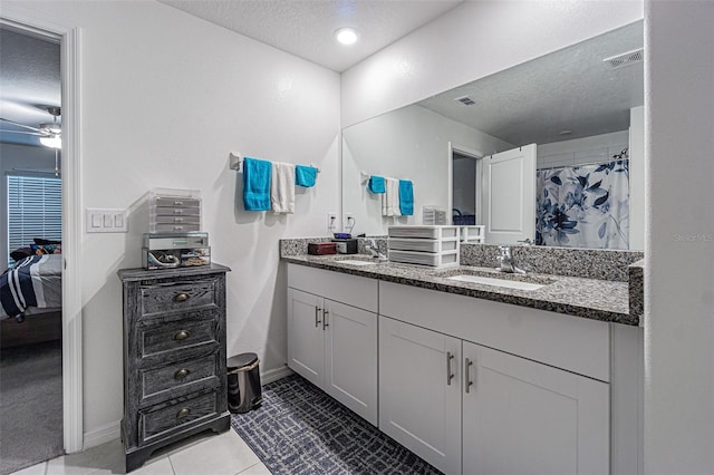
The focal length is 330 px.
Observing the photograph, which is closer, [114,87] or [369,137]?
[114,87]

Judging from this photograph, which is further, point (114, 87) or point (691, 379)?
point (114, 87)

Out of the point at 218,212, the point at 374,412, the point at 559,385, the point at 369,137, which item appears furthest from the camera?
the point at 369,137

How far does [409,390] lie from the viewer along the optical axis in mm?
1534

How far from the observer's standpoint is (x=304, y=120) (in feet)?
8.51

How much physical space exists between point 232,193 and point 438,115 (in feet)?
4.79

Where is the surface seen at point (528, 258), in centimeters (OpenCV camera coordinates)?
(89, 11, 171)

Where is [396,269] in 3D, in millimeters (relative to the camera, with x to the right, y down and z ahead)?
(218, 175, 1812)

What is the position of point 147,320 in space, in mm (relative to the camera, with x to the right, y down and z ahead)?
(-1011, 402, 1590)

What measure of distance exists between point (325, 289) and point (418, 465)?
1030 millimetres

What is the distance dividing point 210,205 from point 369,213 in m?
1.17

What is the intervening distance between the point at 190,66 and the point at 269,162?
733 mm

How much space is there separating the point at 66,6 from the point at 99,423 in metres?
2.15

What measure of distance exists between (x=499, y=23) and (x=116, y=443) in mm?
3007

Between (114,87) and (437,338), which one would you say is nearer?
(437,338)

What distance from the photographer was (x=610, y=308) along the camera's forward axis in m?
0.95

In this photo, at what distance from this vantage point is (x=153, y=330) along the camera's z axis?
1.61 metres

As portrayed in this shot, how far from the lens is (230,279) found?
7.30ft

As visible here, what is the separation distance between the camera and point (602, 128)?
1.48 meters

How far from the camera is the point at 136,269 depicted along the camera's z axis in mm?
1807

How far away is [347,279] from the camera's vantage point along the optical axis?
1882 millimetres

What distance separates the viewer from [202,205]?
2.09m

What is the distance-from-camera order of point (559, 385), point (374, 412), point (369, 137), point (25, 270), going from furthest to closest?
1. point (25, 270)
2. point (369, 137)
3. point (374, 412)
4. point (559, 385)
